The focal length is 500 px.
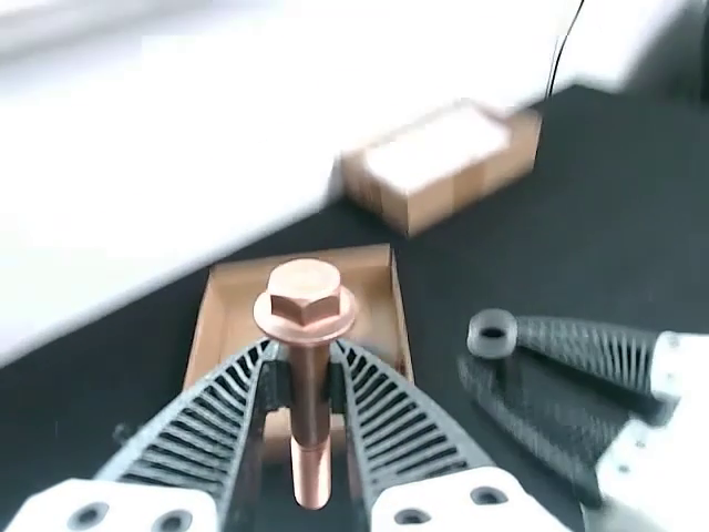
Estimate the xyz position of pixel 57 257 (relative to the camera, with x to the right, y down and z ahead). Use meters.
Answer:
(-0.243, 0.000, 0.427)

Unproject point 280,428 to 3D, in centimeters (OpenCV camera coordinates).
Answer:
(-4.5, 11.9, 35.2)

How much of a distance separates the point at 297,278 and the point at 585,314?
0.369m

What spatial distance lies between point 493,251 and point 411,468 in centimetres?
42.0

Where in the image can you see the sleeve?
[493,334]

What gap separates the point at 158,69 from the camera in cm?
39.1

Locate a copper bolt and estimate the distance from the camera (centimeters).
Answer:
(305, 334), 10.8 centimeters

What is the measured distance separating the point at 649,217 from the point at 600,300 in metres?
0.136

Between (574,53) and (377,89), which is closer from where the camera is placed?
(377,89)

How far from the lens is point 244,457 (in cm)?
9.1

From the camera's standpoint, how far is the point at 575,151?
23.60 inches

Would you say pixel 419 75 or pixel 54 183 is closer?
pixel 54 183

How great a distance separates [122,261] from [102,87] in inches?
6.18

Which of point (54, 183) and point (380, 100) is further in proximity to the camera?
point (380, 100)

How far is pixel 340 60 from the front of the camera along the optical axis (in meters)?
0.483

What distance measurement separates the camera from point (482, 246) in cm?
48.6

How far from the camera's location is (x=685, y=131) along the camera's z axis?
0.612m

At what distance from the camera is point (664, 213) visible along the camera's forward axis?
50.0 centimetres

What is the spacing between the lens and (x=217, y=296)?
1.411ft
